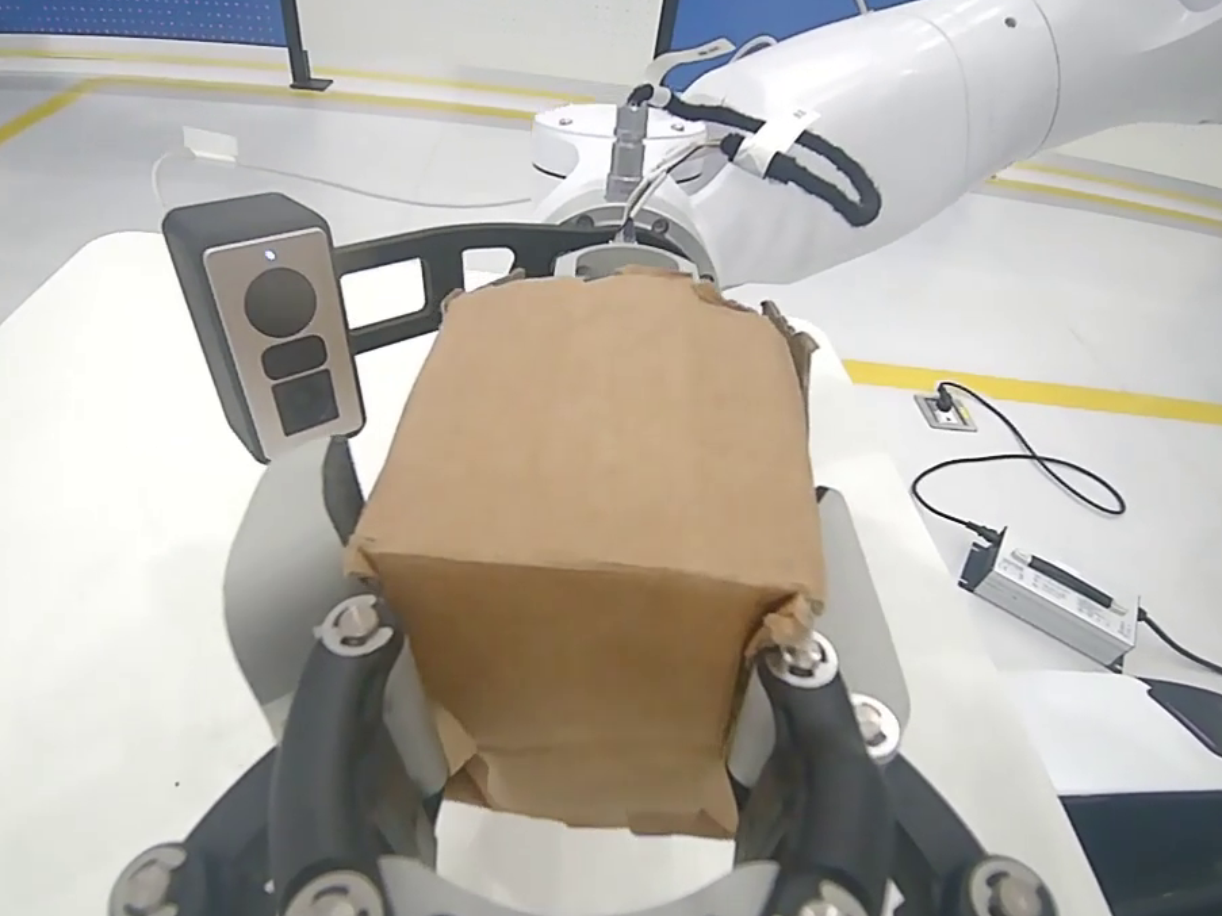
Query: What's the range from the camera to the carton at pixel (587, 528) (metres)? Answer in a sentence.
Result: The carton at pixel (587, 528) has a depth from the camera of 0.094 metres.
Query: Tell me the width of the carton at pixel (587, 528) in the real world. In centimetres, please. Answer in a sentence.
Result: Side to side, the width of the carton at pixel (587, 528) is about 6.8 centimetres.
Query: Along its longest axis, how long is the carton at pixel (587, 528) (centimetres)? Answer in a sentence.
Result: In real life, the carton at pixel (587, 528) is about 11.4 centimetres long.
